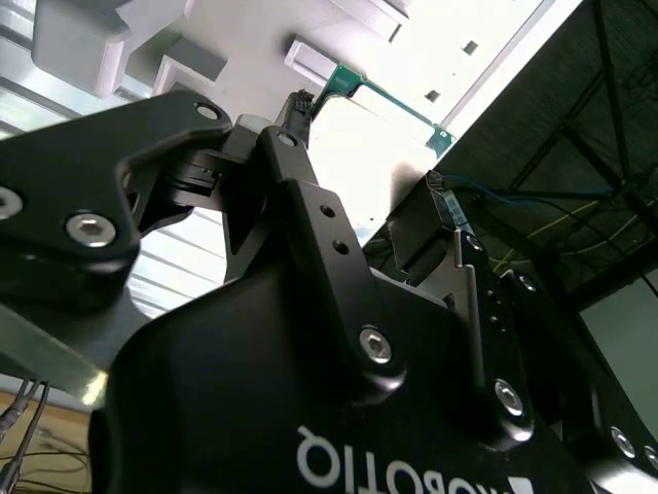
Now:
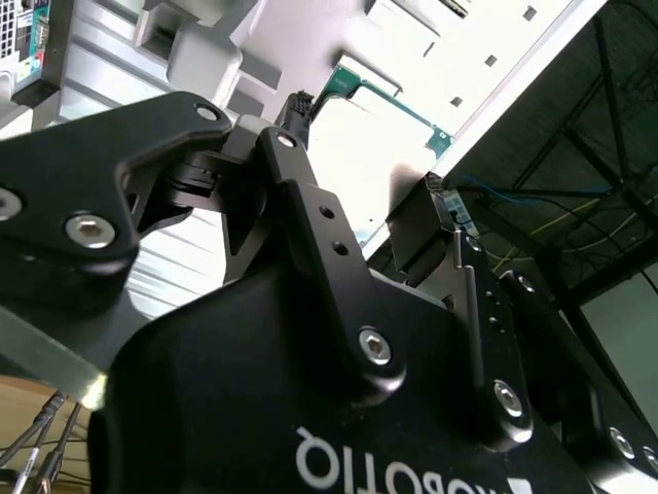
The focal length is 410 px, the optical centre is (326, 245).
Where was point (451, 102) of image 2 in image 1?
[427, 96]
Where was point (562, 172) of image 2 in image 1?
[561, 172]
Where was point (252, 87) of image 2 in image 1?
[195, 79]
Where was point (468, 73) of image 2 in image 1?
[445, 62]
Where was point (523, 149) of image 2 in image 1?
[521, 149]
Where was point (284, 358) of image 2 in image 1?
on the gripper
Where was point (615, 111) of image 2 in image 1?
[616, 109]
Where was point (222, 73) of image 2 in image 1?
[104, 54]
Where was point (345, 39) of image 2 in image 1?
[300, 21]
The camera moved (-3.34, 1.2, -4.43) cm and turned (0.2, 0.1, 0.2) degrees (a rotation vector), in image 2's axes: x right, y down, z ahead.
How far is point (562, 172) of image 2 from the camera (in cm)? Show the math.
In image 1: (561, 172)
Lens distortion: small
With the camera's turn undone = (561, 172) rotated by (-0.2, -0.1, -0.2) degrees = (560, 173)
Shift in x = 560 - 562 = -2 px, too small to triangulate
Estimated depth ≈ 128.9 cm
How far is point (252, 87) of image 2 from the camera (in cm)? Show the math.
In image 1: (195, 79)
Lens distortion: small
With the camera's turn undone = (195, 79) rotated by (-0.2, -0.1, -0.2) degrees = (194, 81)
Shift in x = 194 - 252 = -58 px
Pixels from centre = 194 - 326 = -132 px
Depth = (focal length · move right - pixels from centre · move ahead) / shift = (410 · (-3.34) - (-132) · (-4.43)) / (-58) = (-1369.4 - 584.76) / (-58) = -1954.16 / (-58) = 33.7 cm
